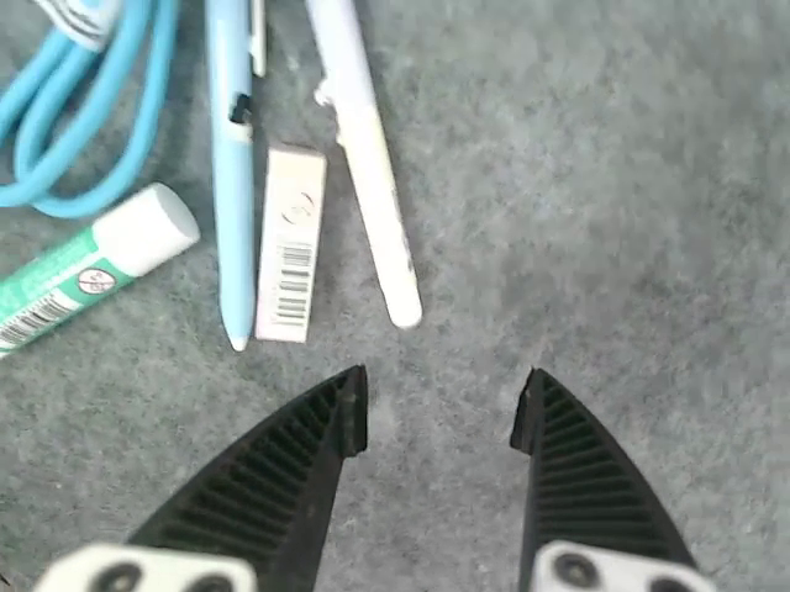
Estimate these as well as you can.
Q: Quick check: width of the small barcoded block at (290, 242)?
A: 1.6 cm
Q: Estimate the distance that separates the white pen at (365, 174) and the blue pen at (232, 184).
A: 4.0 cm
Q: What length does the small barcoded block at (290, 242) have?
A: 6.0 cm
